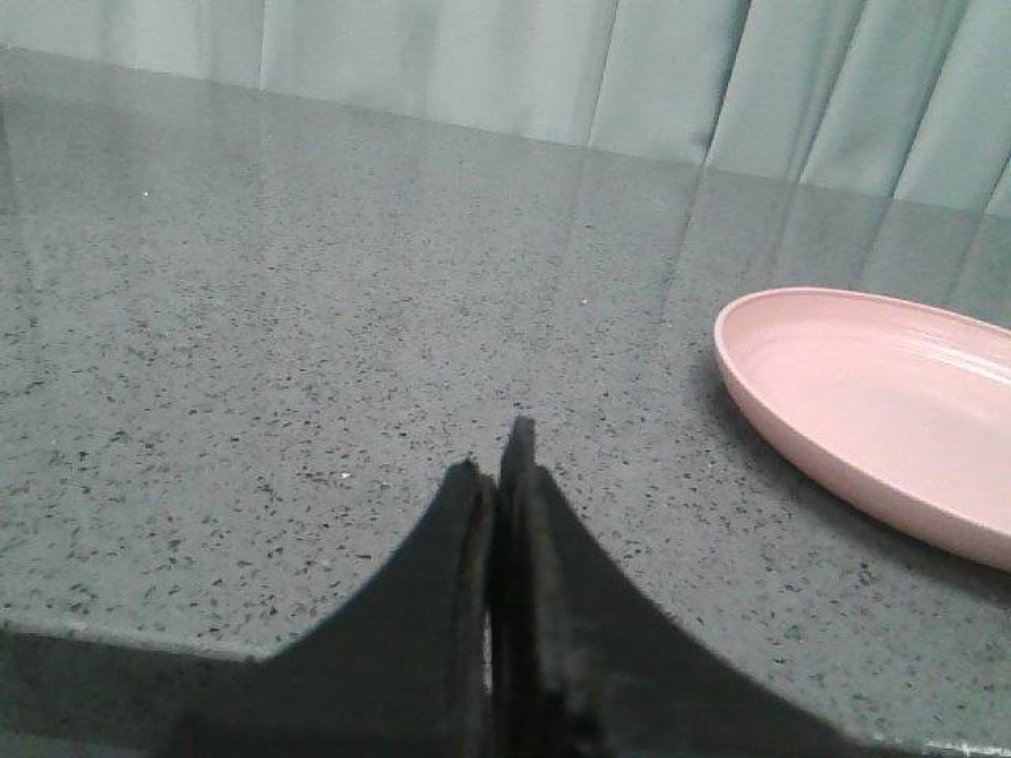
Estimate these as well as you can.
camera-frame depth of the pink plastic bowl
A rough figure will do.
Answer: roughly 0.33 metres
